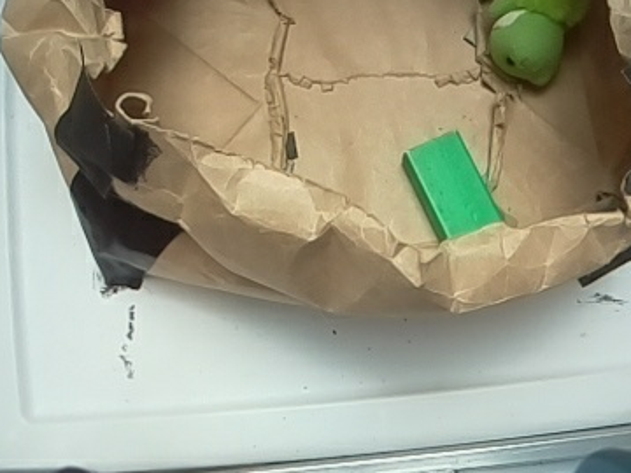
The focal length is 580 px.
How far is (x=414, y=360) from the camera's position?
0.276 metres

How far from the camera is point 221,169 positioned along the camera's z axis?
0.176 metres

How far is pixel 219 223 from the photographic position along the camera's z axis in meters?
0.184

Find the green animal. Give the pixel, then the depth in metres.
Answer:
(535, 6), 0.271 metres

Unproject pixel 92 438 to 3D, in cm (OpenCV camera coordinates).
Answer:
(-10.9, 9.8, 27.2)

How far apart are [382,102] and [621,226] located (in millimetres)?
153

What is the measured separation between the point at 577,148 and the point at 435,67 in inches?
3.25

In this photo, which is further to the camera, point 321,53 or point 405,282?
point 321,53

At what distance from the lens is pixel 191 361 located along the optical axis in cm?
27.9

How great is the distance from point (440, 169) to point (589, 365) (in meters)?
0.121

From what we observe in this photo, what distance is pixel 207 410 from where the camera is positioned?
0.274 meters

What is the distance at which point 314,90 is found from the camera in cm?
30.3

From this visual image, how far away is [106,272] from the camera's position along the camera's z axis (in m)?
0.280

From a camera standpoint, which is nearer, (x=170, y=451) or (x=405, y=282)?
(x=405, y=282)

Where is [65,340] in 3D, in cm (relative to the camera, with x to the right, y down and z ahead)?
(-12.4, 5.1, 28.2)

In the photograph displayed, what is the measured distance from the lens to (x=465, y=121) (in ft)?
0.980

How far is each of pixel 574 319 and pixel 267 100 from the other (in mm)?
188
